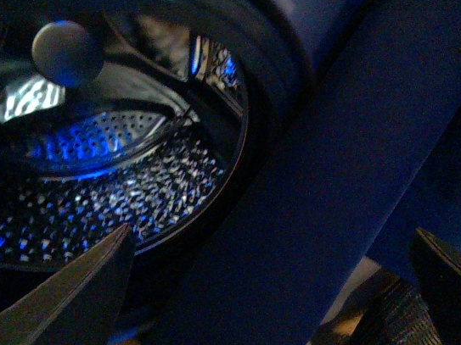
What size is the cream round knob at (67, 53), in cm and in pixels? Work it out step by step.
Actual size ≈ 10.5 cm
Edges: (51, 81), (83, 28)
Apparent size = √((83 - 51)² + (81 - 28)²) = 62 px
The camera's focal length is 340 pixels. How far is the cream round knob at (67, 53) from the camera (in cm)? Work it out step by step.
Depth = focal length · actual size / apparent size = 340 · 10.5 / 62 = 57.6 cm
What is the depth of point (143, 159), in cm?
71.3
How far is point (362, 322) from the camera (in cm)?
84.4
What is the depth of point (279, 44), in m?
0.260
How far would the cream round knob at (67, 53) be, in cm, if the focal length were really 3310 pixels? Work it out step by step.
Depth = focal length · actual size / apparent size = 3310 · 10.5 / 62 = 560.6 cm
